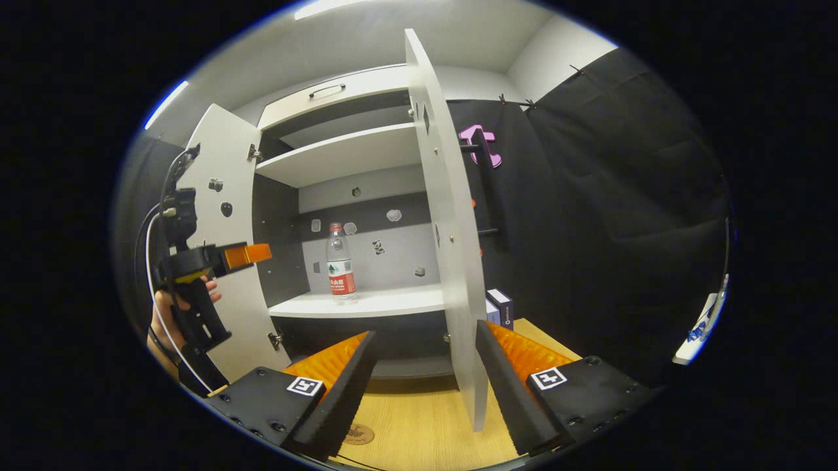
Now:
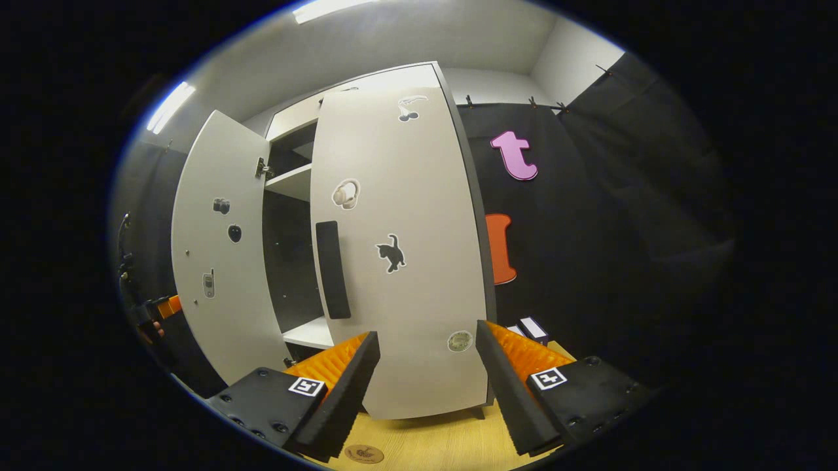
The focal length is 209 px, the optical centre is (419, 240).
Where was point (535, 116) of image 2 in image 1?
[503, 112]
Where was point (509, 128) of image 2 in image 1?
[477, 122]
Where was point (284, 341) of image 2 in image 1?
[269, 315]
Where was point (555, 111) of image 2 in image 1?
[523, 107]
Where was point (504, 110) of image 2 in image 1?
[474, 105]
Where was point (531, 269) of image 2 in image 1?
[497, 248]
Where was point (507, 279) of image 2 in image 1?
hidden
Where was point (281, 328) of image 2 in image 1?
[267, 303]
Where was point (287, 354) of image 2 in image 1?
[272, 328]
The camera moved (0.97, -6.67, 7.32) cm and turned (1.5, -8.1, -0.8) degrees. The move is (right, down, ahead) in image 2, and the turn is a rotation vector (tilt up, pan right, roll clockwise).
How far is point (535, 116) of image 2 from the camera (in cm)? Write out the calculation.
Same point in image 1: (503, 112)
Lens distortion: too large to triangulate
Depth ≈ 80.1 cm
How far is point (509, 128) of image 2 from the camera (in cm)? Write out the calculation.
Same point in image 1: (477, 122)
Lens distortion: too large to triangulate
Depth ≈ 82.5 cm
